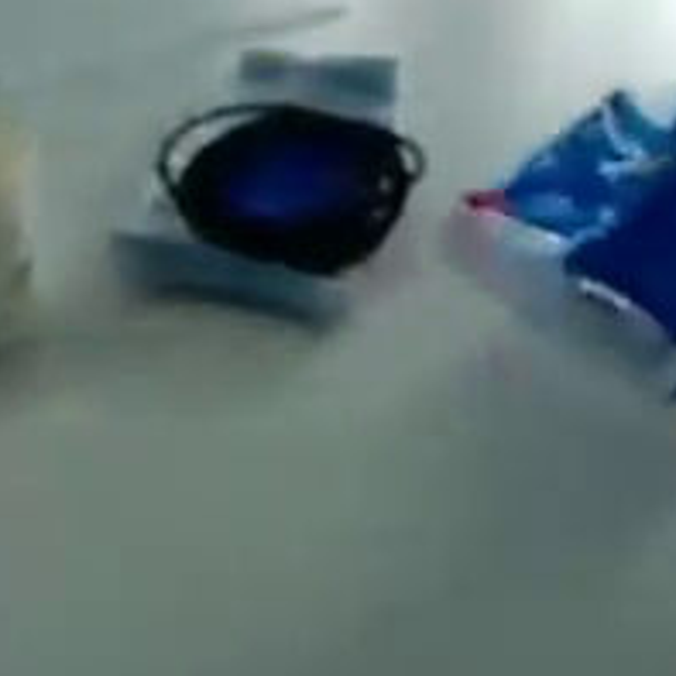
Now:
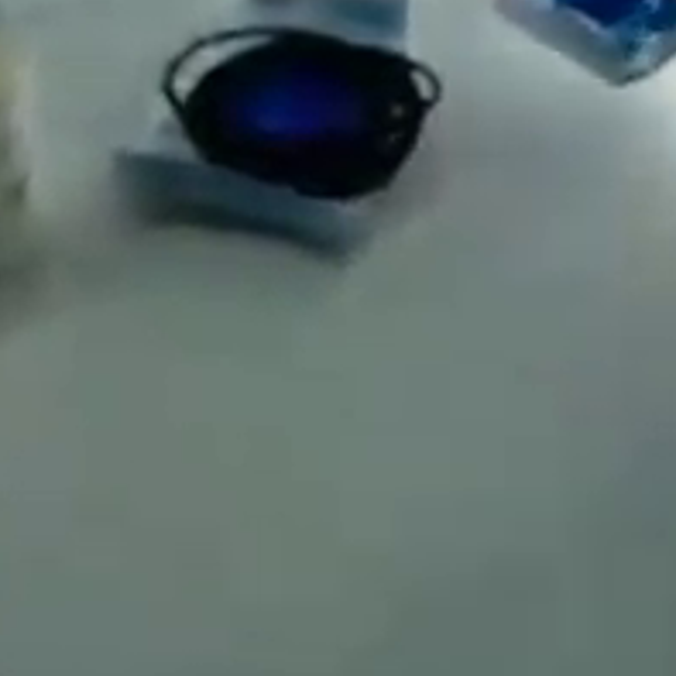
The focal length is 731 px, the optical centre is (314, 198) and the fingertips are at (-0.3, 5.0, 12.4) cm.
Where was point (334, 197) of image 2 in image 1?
[322, 272]
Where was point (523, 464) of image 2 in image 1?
[506, 518]
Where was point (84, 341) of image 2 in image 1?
[87, 410]
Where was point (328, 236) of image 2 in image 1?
[316, 310]
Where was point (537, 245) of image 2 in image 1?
[520, 308]
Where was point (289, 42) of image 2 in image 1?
[280, 118]
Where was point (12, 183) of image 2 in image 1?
[17, 266]
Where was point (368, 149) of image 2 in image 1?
[355, 225]
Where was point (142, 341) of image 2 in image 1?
[142, 413]
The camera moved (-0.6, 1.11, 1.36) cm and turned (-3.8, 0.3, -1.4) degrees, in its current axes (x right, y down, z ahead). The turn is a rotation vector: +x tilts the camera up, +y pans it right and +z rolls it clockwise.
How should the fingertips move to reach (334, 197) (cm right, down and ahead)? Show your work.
In image 1: (322, 272)
Lens distortion: small
With the camera's turn undone = (322, 272) rotated by (3.8, -0.3, 1.4) degrees = (317, 223)
Disparity in y = 223 − 197 = 26 px
Pixels from centre = 223 − 198 = 25 px
Depth = (focal length × move down − pixels from centre × move ahead) / disparity = (731 × 1.11 − 25 × 1.36) / 26 = (811.41 − 34) / 26 = 777.41 / 26 = 29.9 cm
Right of the camera = (x − centre x) × depth / focal length = (334 − 314) × 29.9 / 731 = 0.8 cm
Down from the camera = (y − centre y) × depth / focal length = (197 − 198) × 29.9 / 731 = 0.0 cm
Offset = (right, down, depth) − fingertips = (0.8, 0.0, 29.9) − (-0.3, 5.0, 12.4) = (1.1, -5.0, 17.5) cm
Between the fingers? no
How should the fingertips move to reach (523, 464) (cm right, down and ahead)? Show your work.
In image 1: (506, 518)
Lens distortion: large, but it mostly cancels out here
With the camera's turn undone = (506, 518) rotated by (3.8, -0.3, 1.4) degrees = (490, 466)
Disparity in x = 490 − 523 = -33 px
Pixels from centre = 490 − 314 = 176 px
Depth = (focal length × move right − pixels from centre × move ahead) / disparity = (731 × (-0.6) − 176 × 1.36) / (-33) = (-438.6 − 239.36) / (-33) = -677.96 / (-33) = 20.5 cm
Right of the camera ≈ 6.3 cm
Down from the camera ≈ 8.1 cm
Offset = (right, down, depth) − fingertips = (6.3, 8.1, 20.5) − (-0.3, 5.0, 12.4) = (6.6, 3.1, 8.1) cm
Between the fingers? no
